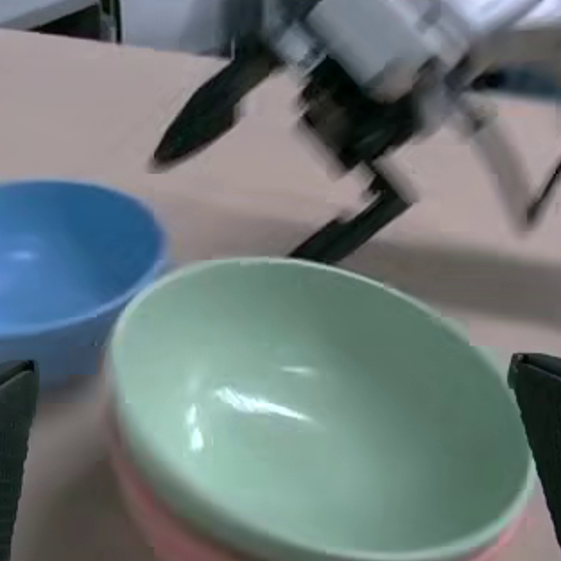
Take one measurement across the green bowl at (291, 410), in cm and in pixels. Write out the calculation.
Physical size ≈ 13.5 cm
Endpoints: (112, 341), (526, 502)
Size in pixels = sqrt((526 - 112)^2 + (502 - 341)^2) = 444 px
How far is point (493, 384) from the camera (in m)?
0.249
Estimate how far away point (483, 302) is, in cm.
39.6
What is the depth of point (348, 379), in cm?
28.9
